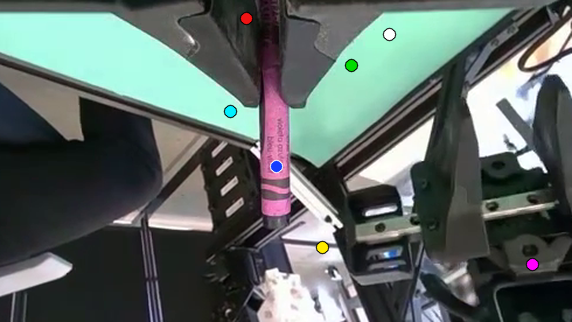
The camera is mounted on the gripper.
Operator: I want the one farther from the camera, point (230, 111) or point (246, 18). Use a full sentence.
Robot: Of point (230, 111) and point (246, 18), the one sitting further away is point (230, 111).
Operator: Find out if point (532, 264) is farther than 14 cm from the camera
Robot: yes
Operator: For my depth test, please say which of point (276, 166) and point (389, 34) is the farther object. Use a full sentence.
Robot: Between point (276, 166) and point (389, 34), the one lying at greater depth is point (389, 34).
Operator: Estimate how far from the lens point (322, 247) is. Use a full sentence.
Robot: Point (322, 247) lies at roughly 291.2 cm from the camera.
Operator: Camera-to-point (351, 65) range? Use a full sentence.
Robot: From where the picture was taken, point (351, 65) is about 39.5 cm away.
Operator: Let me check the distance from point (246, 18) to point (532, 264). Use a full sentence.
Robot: Between point (246, 18) and point (532, 264), the distance is 19.1 cm.
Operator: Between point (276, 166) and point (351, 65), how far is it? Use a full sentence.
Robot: The estimated distance from point (276, 166) to point (351, 65) is 32.0 cm.
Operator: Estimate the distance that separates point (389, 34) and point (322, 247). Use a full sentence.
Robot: The actual distance between point (389, 34) and point (322, 247) is close to 266.8 cm.
